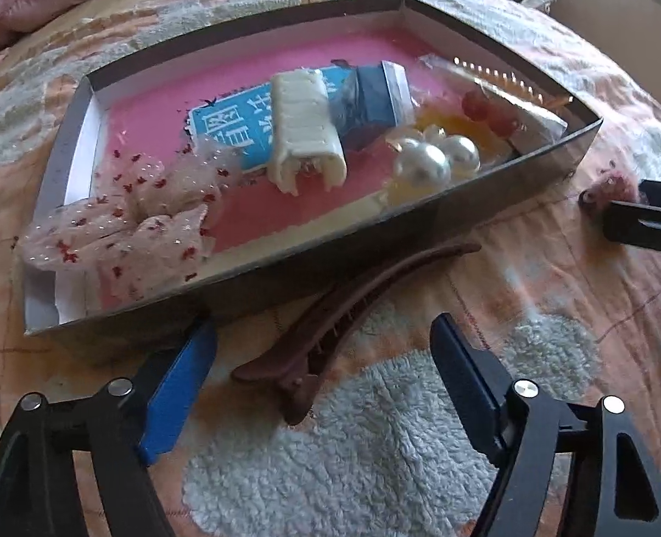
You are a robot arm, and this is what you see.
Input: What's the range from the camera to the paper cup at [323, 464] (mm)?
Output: I can't see the paper cup here.
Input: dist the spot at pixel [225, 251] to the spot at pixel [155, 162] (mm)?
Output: 61 mm
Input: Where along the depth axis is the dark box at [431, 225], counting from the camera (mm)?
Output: 126 mm
